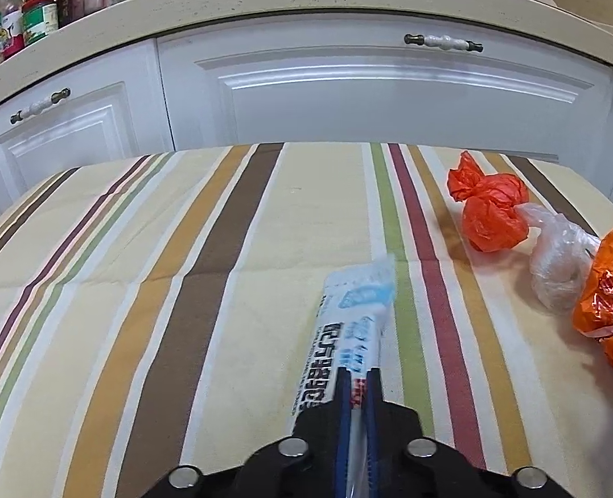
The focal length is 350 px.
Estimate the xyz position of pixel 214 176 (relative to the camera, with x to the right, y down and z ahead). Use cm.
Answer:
(-9.1, -7.2, 33.6)

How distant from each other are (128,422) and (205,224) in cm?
16.2

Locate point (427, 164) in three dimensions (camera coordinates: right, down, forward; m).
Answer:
(0.117, -0.087, 0.329)

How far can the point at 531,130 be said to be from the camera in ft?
1.680

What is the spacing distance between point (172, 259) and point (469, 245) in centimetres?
20.4

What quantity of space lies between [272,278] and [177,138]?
0.376m

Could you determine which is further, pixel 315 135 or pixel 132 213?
pixel 315 135

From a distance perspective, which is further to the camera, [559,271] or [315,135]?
[315,135]

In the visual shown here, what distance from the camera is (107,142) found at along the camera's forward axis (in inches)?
17.75

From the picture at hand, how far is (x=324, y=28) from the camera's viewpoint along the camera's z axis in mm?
402

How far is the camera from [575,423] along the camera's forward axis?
0.111 m

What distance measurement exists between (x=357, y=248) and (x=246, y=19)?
1.186 feet

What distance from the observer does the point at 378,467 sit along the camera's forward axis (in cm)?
6.9

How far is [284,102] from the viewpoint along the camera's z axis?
46.9 centimetres

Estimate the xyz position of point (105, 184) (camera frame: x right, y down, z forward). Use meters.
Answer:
(-0.241, -0.083, 0.365)

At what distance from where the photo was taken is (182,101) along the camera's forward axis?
0.451 meters

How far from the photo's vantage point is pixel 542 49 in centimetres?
41.1

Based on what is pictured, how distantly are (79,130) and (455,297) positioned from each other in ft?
1.768

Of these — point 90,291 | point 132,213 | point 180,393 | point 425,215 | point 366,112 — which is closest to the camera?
point 180,393

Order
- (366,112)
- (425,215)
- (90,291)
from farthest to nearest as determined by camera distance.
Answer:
(366,112) > (425,215) > (90,291)

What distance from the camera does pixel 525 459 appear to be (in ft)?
0.345

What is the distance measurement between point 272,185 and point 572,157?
2.055 feet

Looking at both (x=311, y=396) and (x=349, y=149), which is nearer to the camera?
(x=311, y=396)
